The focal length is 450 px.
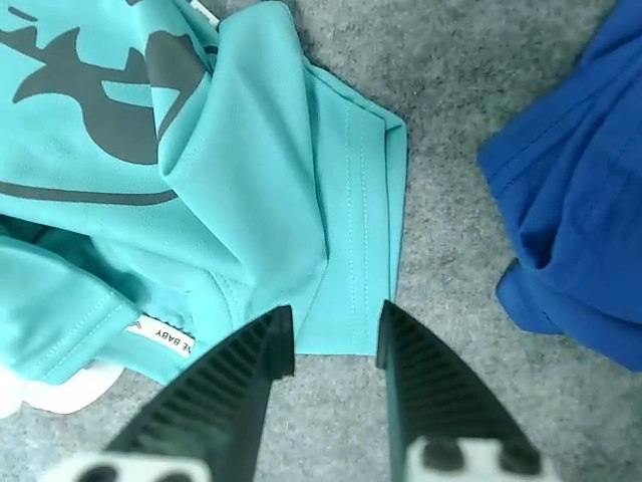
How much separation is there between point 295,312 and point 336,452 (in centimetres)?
8.4

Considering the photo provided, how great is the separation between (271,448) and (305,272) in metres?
0.105

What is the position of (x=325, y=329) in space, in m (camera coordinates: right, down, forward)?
(0.003, 0.042, 0.215)

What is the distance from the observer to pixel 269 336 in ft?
0.383

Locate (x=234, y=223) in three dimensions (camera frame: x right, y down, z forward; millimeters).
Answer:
(-32, -7, 169)

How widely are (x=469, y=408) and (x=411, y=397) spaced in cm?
1.1

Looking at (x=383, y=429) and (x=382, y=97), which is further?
(x=383, y=429)

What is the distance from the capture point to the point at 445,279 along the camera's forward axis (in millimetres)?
207

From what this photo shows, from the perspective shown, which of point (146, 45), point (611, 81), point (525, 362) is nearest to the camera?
point (146, 45)

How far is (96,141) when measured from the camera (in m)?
0.165

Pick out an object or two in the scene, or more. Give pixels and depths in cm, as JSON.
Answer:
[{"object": "blue shirt", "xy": [582, 192], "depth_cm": 18.1}]

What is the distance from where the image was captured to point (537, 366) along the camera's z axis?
0.215 m

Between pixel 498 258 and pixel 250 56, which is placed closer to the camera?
pixel 250 56

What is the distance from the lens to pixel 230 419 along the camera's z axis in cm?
8.7

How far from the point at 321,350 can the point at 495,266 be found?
0.294ft

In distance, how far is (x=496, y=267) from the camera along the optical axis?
8.05 inches

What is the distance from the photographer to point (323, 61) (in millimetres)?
187

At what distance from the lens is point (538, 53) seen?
0.594 feet
